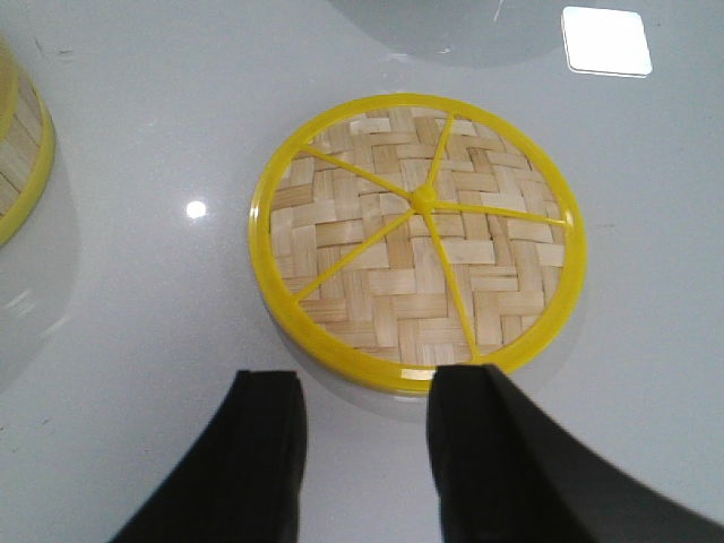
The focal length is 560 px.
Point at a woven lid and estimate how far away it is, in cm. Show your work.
Location: (419, 246)
Opposite edges: (258, 277), (574, 201)
Span in pixels = sqrt((574 - 258)^2 + (277 - 201)^2) = 325 px
Actual span ≈ 21.8 cm
Depth = focal length * actual span / span in pixels = 560 * 21.8 / 325 = 37.6 cm
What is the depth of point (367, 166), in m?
0.371
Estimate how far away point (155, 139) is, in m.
0.409
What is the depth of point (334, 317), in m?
0.334
